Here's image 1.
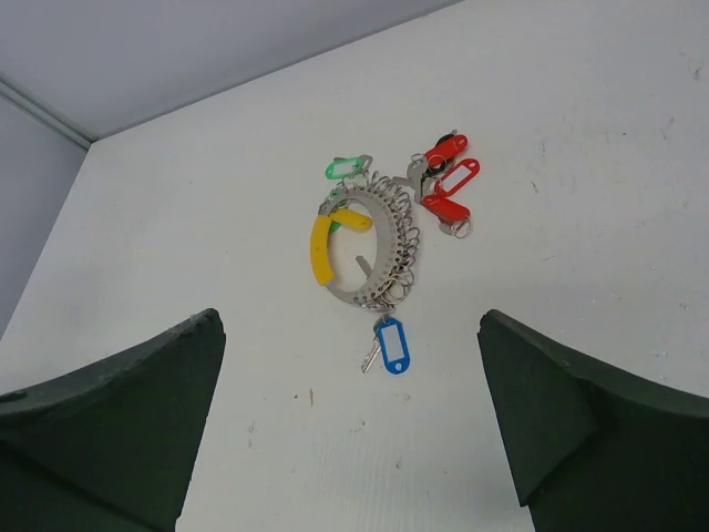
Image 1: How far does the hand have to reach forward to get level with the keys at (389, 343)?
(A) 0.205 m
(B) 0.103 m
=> B
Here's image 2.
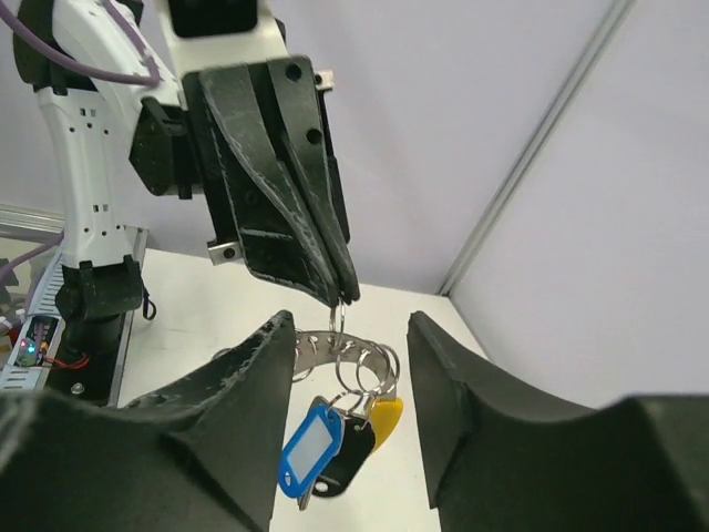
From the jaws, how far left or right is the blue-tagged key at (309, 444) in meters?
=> Left 0.019 m
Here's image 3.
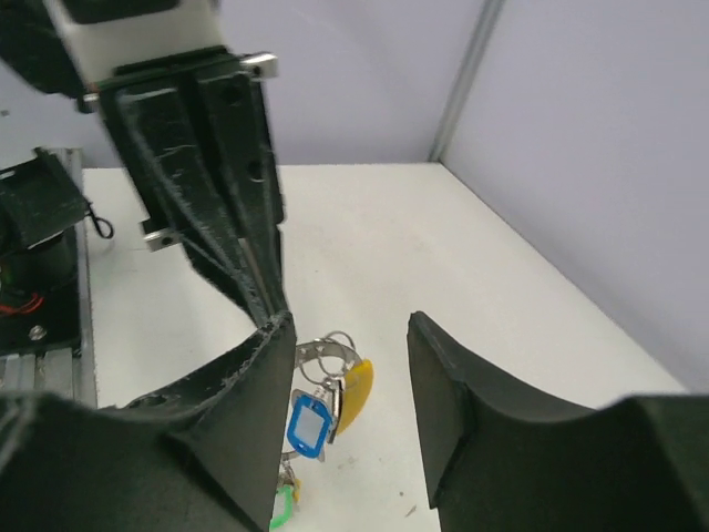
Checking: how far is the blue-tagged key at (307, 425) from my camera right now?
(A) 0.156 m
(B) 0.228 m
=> B
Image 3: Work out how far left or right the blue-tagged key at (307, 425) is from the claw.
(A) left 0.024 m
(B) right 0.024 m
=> A
